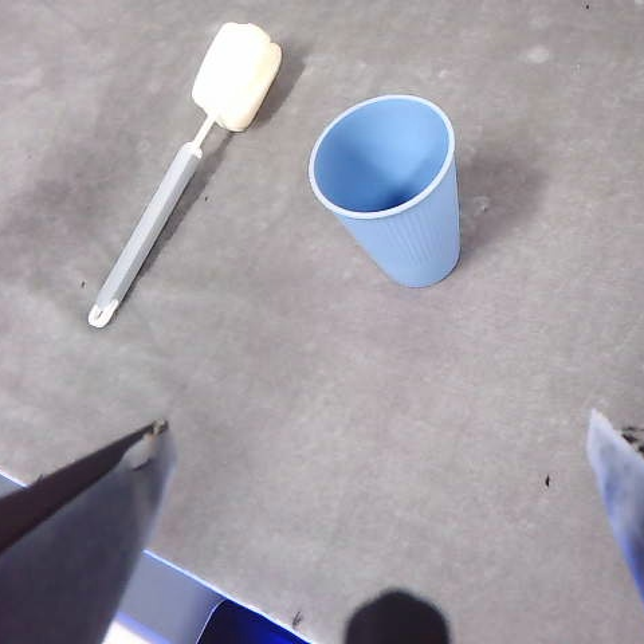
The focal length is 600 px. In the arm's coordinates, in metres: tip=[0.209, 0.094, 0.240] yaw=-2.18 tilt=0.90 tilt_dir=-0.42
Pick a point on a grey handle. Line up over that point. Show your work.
Grey handle: at (184, 164)
Where the gripper would land: (478, 567)
Offset right in the image ≈ -0.217 m
Offset up in the image ≈ 0.304 m
Image right, in the arm's axes = (cos(yaw), sin(yaw)) = (cos(-2.18), sin(-2.18)) = (-0.572, -0.820)
Image up, in the arm's axes = (-sin(yaw), cos(yaw)) = (0.820, -0.572)
Move = offset right × image right + offset up × image up = -0.217 × (-0.572, -0.820) + 0.304 × (0.820, -0.572) = (0.373, 0.004) m
Goal = tip + move = (0.209, 0.094) + (0.373, 0.004) = (0.582, 0.098) m
Length of the move = √(0.373² + 0.004²) = 0.373 m
Already lined up (within 0.02 m)? 0.373 ≥ 0.02, so no
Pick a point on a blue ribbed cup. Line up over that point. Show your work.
Blue ribbed cup: at (381, 167)
Where the gripper would land: (478, 567)
Offset right in the image ≈ -0.039 m
Offset up in the image ≈ 0.222 m
Image right, in the arm's axes = (cos(yaw), sin(yaw)) = (cos(-2.18), sin(-2.18)) = (-0.572, -0.820)
Image up, in the arm's axes = (-sin(yaw), cos(yaw)) = (0.820, -0.572)
Move = offset right × image right + offset up × image up = -0.039 × (-0.572, -0.820) + 0.222 × (0.820, -0.572) = (0.204, -0.095) m
Goal = tip + move = (0.209, 0.094) + (0.204, -0.095) = (0.413, -0.001) m
Length of the move = √(0.204² + (-0.095)²) = 0.225 m
Already lined up (within 0.02 m)? 0.225 ≥ 0.02, so no
